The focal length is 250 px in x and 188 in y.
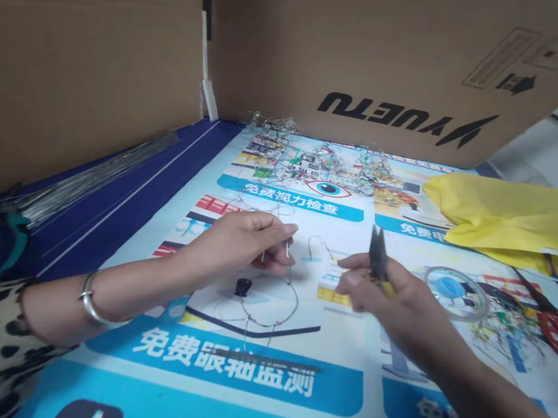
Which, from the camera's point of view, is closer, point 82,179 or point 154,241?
point 154,241

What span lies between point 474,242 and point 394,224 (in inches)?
4.51

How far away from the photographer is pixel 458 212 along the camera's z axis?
42.0 centimetres

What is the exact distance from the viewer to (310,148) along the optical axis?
523 mm

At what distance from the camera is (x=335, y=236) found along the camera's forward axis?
0.37 meters

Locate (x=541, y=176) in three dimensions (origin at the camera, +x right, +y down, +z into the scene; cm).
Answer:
(67.3, -11.4, 62.2)

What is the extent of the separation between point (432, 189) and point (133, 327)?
52.9 cm

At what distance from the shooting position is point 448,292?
0.33m

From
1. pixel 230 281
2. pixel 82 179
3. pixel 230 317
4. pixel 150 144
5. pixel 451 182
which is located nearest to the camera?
pixel 230 317

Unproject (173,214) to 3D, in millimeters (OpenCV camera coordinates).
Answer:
(-141, 9, 337)

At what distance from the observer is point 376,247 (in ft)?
0.74

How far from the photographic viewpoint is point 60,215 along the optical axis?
1.000 ft

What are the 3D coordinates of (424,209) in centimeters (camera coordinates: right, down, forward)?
(26.8, 0.1, 45.8)

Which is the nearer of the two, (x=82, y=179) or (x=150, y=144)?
(x=82, y=179)

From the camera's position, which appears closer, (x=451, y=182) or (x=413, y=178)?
(x=451, y=182)

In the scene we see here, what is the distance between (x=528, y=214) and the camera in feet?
1.28

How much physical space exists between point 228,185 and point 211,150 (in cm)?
12.4

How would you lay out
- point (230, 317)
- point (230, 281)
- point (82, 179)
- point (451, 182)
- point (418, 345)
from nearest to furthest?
point (418, 345) < point (230, 317) < point (230, 281) < point (82, 179) < point (451, 182)

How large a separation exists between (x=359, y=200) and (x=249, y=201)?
0.634ft

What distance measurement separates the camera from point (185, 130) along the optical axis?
0.49m

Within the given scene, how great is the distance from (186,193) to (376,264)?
0.28 m

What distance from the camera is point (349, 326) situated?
11.15 inches

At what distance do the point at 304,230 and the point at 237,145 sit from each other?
27.1 cm
